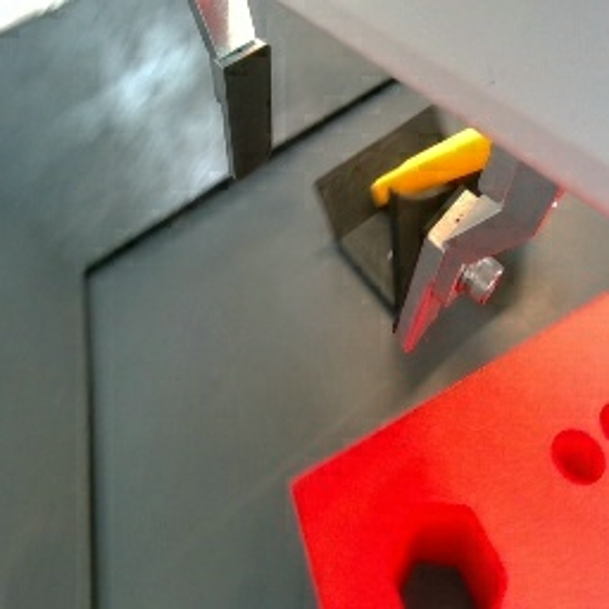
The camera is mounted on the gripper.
Can you tell how far the spot at column 41, row 60 is from the camera?
~0.37 metres
Is the spot at column 555, row 567 farther from the camera than the spot at column 93, row 96, or is it the other way around?
the spot at column 93, row 96
Which is at a greater distance from the camera, the spot at column 362, row 436 or the spot at column 341, row 579?
the spot at column 362, row 436
Distance of the spot at column 41, row 60 relative to the spot at column 308, row 44?
~0.27 metres
